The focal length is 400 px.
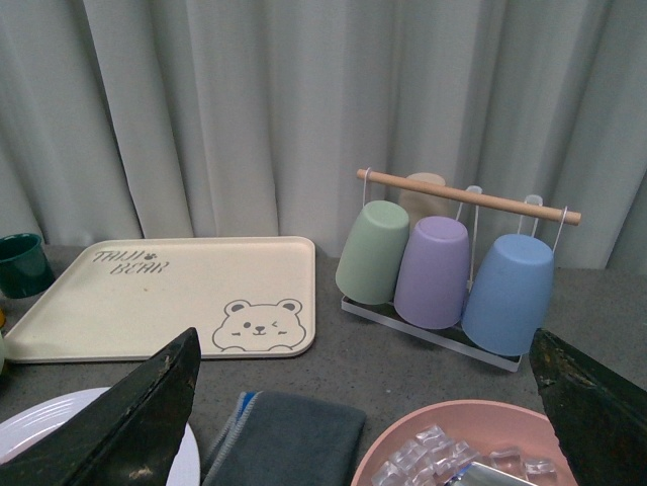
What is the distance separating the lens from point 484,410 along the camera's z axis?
302mm

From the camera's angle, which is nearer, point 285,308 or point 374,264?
point 374,264

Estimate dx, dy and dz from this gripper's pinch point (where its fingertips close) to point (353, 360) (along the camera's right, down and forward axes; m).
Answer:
(0.026, 0.110, 0.371)

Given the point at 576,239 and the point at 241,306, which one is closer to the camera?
the point at 241,306

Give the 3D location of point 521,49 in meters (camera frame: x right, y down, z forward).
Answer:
(0.261, -0.263, 0.528)

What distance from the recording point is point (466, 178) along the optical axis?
24.27 inches

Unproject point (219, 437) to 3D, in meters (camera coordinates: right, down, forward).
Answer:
(-0.099, 0.181, 0.382)

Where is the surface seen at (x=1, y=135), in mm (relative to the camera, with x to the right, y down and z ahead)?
(-492, -172, 608)

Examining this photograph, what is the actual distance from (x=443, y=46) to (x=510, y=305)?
1.124ft

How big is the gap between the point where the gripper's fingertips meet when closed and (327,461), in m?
0.296

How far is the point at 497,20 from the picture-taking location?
0.508m

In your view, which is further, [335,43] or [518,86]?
[518,86]

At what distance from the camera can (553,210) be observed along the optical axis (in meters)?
0.413

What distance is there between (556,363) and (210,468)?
13.36 inches

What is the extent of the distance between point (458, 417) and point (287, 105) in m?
0.451

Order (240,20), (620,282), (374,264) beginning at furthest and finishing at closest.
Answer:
(620,282), (240,20), (374,264)

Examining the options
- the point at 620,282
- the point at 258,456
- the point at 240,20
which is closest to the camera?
the point at 258,456

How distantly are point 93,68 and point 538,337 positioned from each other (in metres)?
0.650

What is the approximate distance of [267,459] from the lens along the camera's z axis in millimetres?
352

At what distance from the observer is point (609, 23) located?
51.0cm

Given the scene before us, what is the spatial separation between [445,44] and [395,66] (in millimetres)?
67

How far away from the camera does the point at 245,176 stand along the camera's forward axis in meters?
0.618

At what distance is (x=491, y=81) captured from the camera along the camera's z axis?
551 mm

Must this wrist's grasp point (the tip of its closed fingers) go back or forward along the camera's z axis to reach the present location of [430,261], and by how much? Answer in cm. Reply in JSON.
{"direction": "forward", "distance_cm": 30.9}

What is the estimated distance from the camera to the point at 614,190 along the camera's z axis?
0.575 m

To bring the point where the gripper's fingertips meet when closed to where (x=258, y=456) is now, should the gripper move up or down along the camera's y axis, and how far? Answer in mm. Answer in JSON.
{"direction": "down", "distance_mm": 162}

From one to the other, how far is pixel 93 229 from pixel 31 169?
0.130 m
